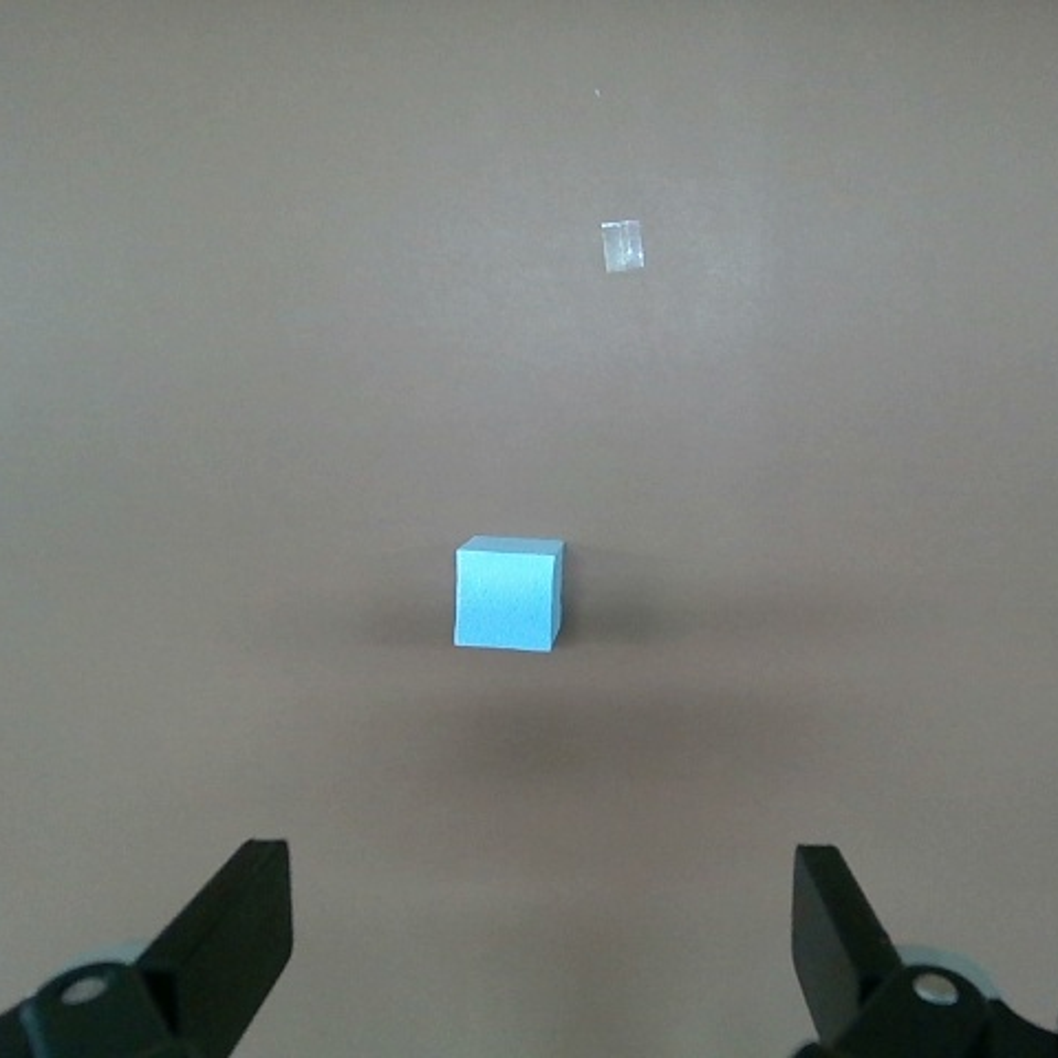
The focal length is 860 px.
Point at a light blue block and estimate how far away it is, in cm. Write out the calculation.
Location: (508, 574)
Endpoints: (458, 592), (561, 595)
Size in the image = sqrt((561 - 458)^2 + (595 - 592)^2) = 103 px
Real size ≈ 6.3 cm
Depth = focal length * real size / size in the image = 860 * 6.3 / 103 = 52.6 cm
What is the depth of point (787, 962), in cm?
60.7
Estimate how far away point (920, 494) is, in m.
0.553
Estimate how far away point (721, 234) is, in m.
0.529
